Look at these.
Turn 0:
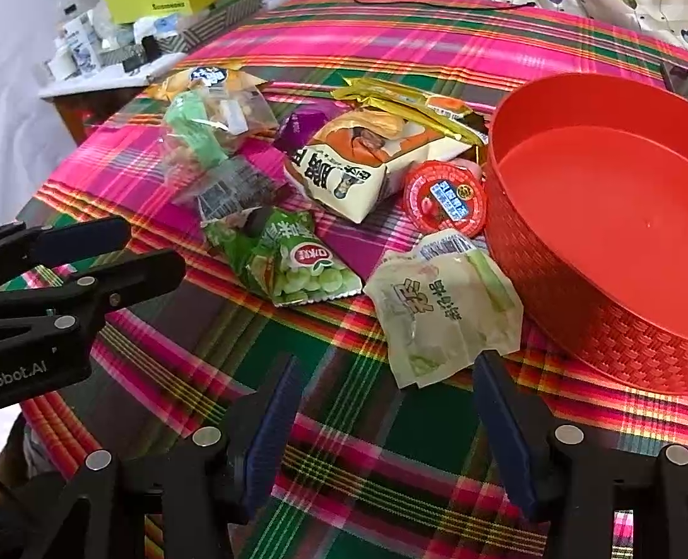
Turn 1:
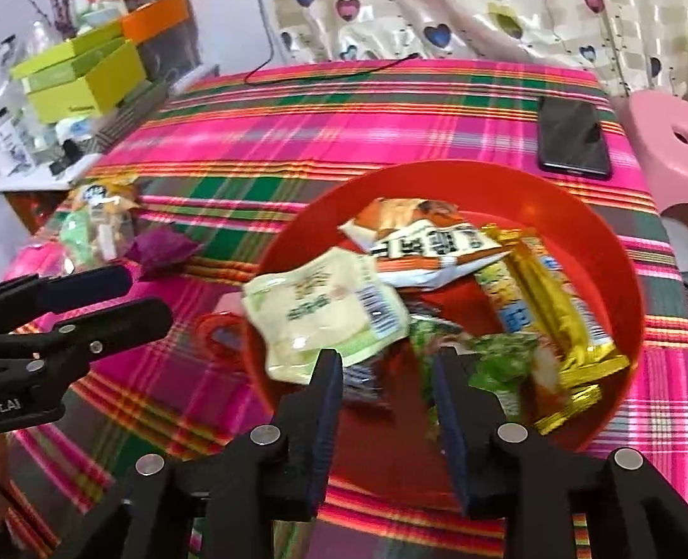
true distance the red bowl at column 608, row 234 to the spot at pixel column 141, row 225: 43 cm
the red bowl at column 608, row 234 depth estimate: 19 cm
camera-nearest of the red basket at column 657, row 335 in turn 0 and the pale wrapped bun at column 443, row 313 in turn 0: The red basket
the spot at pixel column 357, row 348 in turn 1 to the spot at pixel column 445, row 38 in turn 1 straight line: 62 cm
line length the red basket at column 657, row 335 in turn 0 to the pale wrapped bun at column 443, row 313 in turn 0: 9 cm
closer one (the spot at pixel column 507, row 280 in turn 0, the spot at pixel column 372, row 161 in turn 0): The spot at pixel column 507, row 280 in turn 0
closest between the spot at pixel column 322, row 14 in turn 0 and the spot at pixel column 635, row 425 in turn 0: The spot at pixel column 635, row 425 in turn 0
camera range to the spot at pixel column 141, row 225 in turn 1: 39 cm
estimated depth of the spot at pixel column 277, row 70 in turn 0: 39 cm
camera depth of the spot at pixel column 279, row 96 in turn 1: 54 cm
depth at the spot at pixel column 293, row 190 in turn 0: 25 cm
